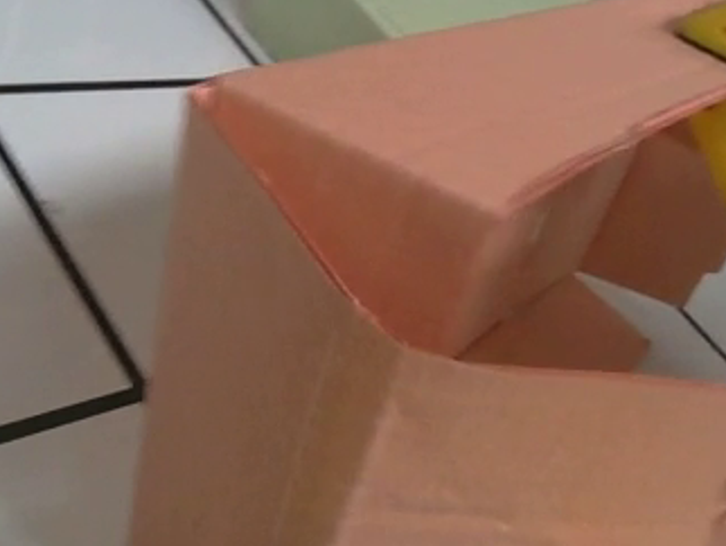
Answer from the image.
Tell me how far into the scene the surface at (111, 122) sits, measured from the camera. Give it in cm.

24.9 centimeters.

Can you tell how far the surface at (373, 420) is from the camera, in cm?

7.4 centimeters.

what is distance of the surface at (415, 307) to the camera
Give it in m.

0.090 meters.

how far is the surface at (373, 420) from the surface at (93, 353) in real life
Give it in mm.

132 millimeters.

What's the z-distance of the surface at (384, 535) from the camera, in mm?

82 millimeters.

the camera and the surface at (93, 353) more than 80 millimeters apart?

Yep.

